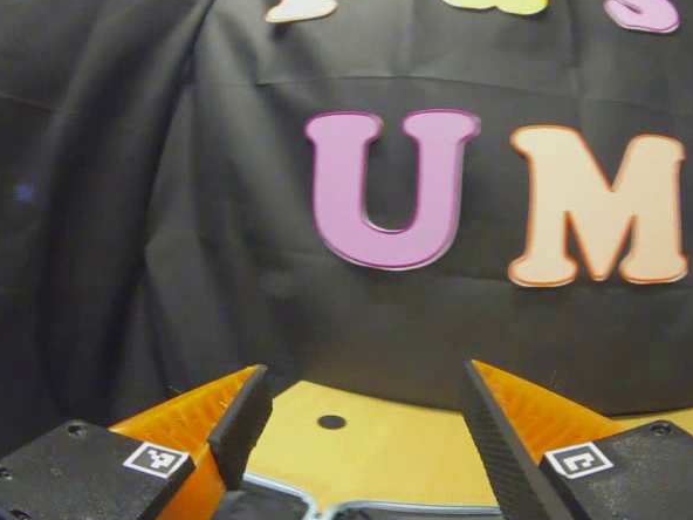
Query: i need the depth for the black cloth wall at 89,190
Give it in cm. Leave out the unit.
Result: 66.4
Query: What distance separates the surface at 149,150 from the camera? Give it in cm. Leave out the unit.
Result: 77.9
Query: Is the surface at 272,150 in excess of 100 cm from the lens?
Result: no
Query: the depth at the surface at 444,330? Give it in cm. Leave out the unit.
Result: 69.4
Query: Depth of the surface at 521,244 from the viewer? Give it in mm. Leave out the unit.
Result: 602
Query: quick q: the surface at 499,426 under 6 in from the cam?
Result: yes
